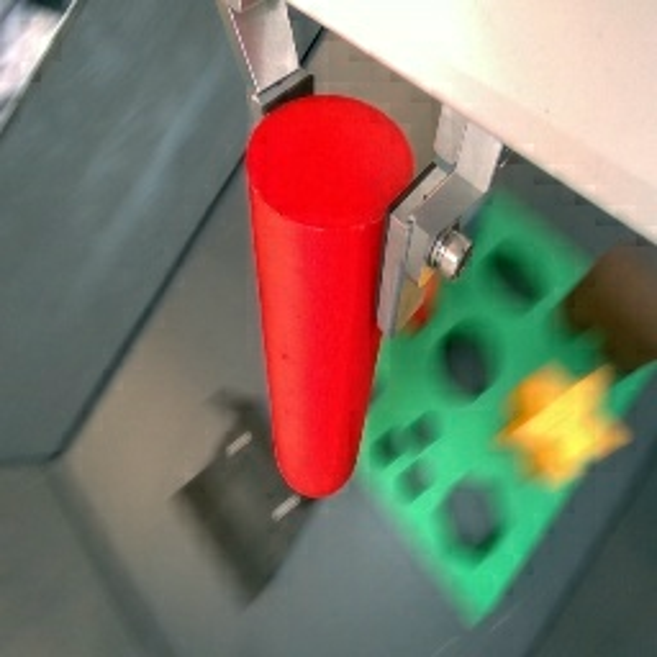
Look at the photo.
From the lens, the spot at (268, 26) is about thirteen centimetres away.
From the look of it, the spot at (355, 121) is thirteen centimetres from the camera.
The straight-line distance between the spot at (73, 609) and the spot at (393, 370) is forty centimetres.
The photo places the spot at (73, 609) at a depth of forty-four centimetres.
Between the spot at (617, 460) and the spot at (42, 399), the nearer to the camera turns out to be the spot at (617, 460).
